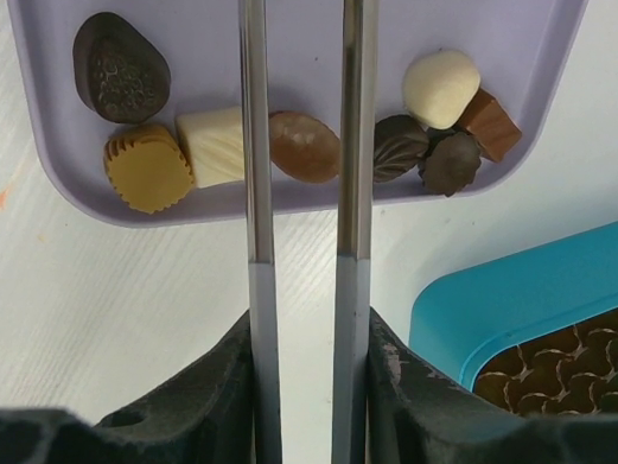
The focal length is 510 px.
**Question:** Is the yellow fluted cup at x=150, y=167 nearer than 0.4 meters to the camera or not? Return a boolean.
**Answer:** True

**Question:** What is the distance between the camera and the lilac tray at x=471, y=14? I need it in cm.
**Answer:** 21.7 centimeters.

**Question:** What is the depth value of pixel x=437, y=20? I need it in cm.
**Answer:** 21.2 centimeters.

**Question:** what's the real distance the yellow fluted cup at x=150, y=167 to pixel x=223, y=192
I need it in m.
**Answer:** 0.039 meters.

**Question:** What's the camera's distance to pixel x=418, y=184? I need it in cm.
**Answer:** 24.5 centimeters.

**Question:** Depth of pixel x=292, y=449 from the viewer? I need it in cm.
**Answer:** 33.8 centimeters.

